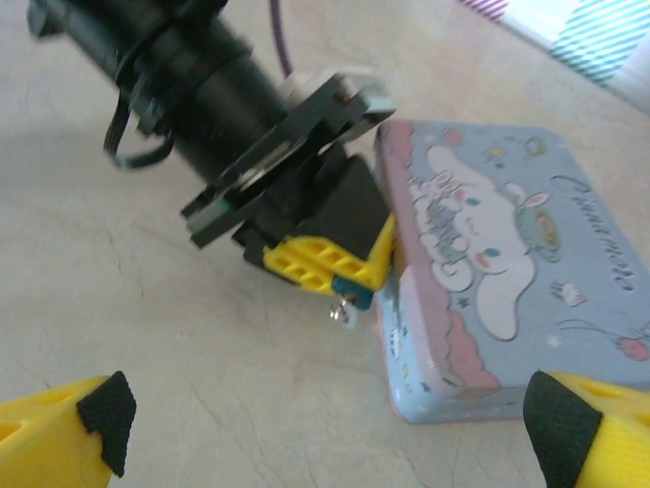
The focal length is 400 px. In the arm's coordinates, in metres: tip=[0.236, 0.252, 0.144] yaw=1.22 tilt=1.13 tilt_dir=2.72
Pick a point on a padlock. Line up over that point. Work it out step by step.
Padlock: at (342, 293)
Where the gripper would land: (287, 482)
Error right in the picture: about 0.021 m
Error up in the picture: about 0.079 m
Picture right, in the arm's axes = (cos(yaw), sin(yaw)) = (cos(1.22), sin(1.22)) = (0.344, 0.939)
Picture up, in the arm's axes = (-sin(yaw), cos(yaw)) = (-0.939, 0.344)
Move = error right * picture right + error up * picture up = 0.021 * (0.344, 0.939) + 0.079 * (-0.939, 0.344) = (-0.067, 0.047) m
Goal = tip + move = (0.236, 0.252) + (-0.067, 0.047) = (0.169, 0.299) m
Distance to move = sqrt((-0.067)^2 + 0.047^2) = 0.082 m
Lined up before the move (within 0.02 m)? 0.082 >= 0.02, so no
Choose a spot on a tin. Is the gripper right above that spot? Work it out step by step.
Tin: at (488, 254)
Where the gripper would land: (287, 482)
Error right in the picture: about 0.092 m
Error up in the picture: about 0.092 m
Picture right, in the arm's axes = (cos(yaw), sin(yaw)) = (cos(1.22), sin(1.22)) = (0.344, 0.939)
Picture up, in the arm's axes = (-sin(yaw), cos(yaw)) = (-0.939, 0.344)
Move = error right * picture right + error up * picture up = 0.092 * (0.344, 0.939) + 0.092 * (-0.939, 0.344) = (-0.055, 0.118) m
Goal = tip + move = (0.236, 0.252) + (-0.055, 0.118) = (0.181, 0.370) m
Distance to move = sqrt((-0.055)^2 + 0.118^2) = 0.130 m
Lined up (within 0.02 m)? 0.130 >= 0.02, so no
